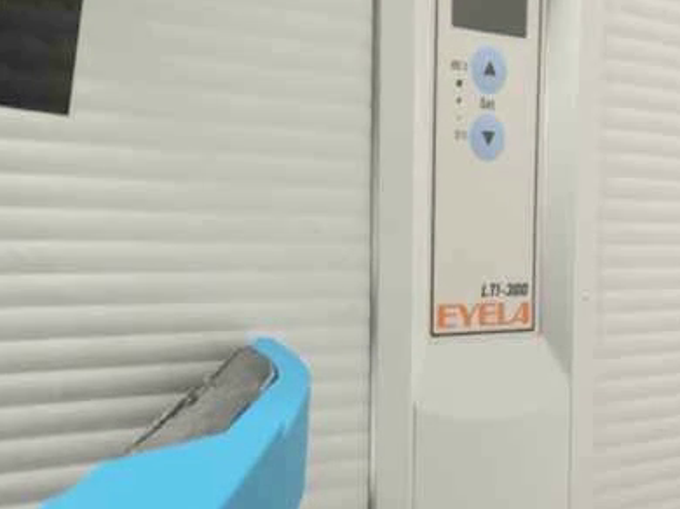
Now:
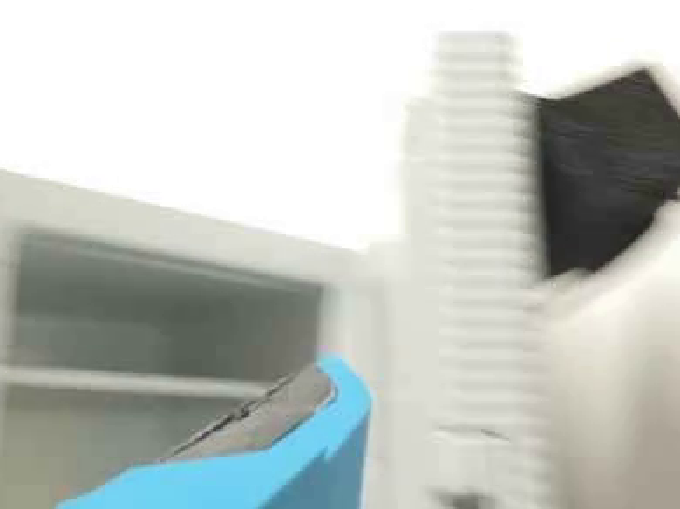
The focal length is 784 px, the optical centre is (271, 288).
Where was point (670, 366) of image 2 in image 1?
out of view
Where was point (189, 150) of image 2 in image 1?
out of view
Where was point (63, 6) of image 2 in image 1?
out of view
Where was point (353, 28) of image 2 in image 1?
out of view
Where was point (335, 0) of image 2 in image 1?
out of view
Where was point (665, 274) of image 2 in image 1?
out of view
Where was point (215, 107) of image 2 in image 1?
out of view
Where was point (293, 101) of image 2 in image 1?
out of view
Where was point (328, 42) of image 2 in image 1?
out of view
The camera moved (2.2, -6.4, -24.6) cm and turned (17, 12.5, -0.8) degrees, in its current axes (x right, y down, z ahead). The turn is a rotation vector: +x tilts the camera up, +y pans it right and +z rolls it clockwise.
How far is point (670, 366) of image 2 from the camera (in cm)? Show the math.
In image 1: out of view, so can't triangulate
Estimated depth: about 49.5 cm
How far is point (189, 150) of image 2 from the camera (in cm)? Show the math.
In image 1: out of view, so can't triangulate
Estimated depth: about 51.9 cm
